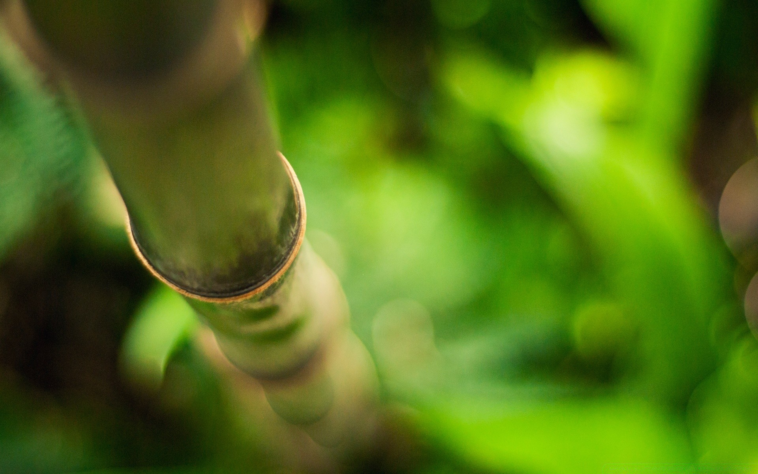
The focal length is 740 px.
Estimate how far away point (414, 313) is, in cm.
35.0
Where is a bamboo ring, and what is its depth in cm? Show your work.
Position in the image: (256, 286)
Opposite edges: (160, 280), (304, 228)
Size in the image = √((304 − 160)² + (280 − 228)²) = 153 px
True size ≈ 3.2 cm
Distance = focal length × true size / size in the image = 740 × 3.2 / 153 = 15.5 cm
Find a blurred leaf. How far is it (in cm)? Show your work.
Position in the image: (613, 197)
Opposite edges: (483, 55), (710, 367)
Size in the image = √((710 − 483)² + (367 − 55)²) = 386 px
True size ≈ 15.4 cm
Distance = focal length × true size / size in the image = 740 × 15.4 / 386 = 29.5 cm
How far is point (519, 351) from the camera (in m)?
0.34
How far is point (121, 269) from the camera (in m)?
0.38
